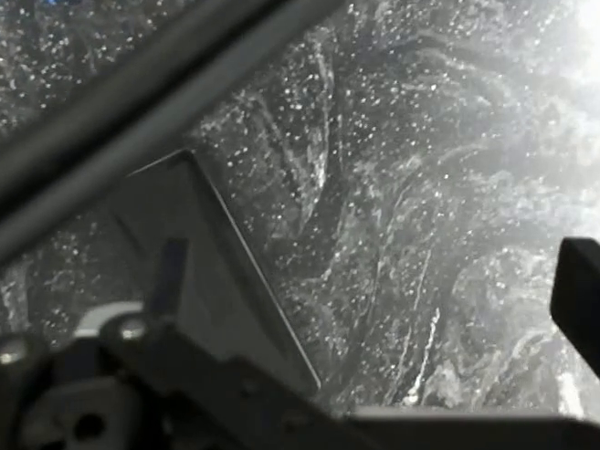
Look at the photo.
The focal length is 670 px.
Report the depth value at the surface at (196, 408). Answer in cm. The depth is 9.0 centimetres.
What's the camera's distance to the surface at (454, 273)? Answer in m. It's roughly 0.323 metres from the lens.
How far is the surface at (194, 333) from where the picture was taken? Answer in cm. Roughly 31.3 centimetres.
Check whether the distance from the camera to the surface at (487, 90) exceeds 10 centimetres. yes
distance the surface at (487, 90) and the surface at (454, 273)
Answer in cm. I get 8.5 centimetres.
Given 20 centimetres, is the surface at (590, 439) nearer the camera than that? yes
